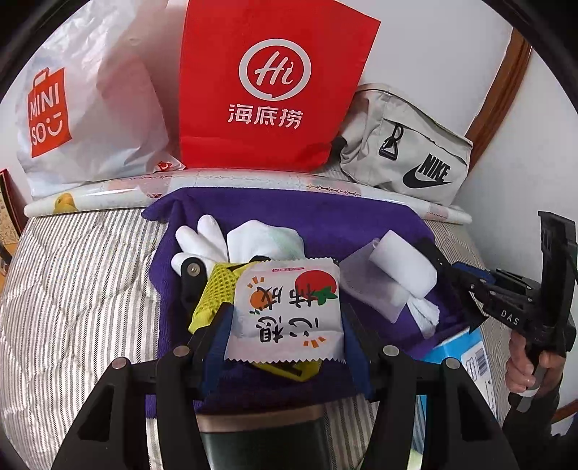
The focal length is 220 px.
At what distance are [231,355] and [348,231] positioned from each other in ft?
0.73

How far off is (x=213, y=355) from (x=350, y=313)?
0.07 metres

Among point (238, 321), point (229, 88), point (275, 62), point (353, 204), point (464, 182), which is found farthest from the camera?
point (464, 182)

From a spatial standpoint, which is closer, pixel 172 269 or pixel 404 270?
pixel 172 269

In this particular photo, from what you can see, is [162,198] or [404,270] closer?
[162,198]

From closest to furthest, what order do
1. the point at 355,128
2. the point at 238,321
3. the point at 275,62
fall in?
1. the point at 238,321
2. the point at 275,62
3. the point at 355,128

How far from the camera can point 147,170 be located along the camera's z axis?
230mm

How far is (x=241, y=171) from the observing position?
258 mm

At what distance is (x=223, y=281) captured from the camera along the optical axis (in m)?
0.14

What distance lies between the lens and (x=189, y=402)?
5.2cm

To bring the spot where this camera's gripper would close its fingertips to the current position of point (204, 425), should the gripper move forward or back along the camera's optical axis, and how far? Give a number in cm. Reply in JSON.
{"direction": "back", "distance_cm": 4.3}

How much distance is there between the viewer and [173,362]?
0.07 meters

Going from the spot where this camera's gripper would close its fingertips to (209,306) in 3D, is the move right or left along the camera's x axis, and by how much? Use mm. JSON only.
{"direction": "left", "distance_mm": 46}

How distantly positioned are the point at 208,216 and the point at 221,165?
0.13 meters

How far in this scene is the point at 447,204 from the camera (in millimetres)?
389

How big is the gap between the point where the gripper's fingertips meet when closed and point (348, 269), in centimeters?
13.1

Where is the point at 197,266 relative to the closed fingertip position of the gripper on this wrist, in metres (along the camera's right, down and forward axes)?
(-0.069, -0.022, 0.035)

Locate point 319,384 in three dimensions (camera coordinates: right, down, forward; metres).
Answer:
(0.025, 0.098, 0.141)

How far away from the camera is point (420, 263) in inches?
8.39

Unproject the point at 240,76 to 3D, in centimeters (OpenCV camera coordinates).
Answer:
(-5.2, -20.3, 19.5)

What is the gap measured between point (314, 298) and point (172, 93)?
306mm

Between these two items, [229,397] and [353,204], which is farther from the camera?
[353,204]

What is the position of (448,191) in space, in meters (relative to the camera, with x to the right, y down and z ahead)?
(0.343, -0.125, 0.363)

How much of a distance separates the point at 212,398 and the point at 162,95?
0.34 m

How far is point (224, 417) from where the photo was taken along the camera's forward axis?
94mm

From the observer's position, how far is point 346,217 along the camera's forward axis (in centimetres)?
27.9
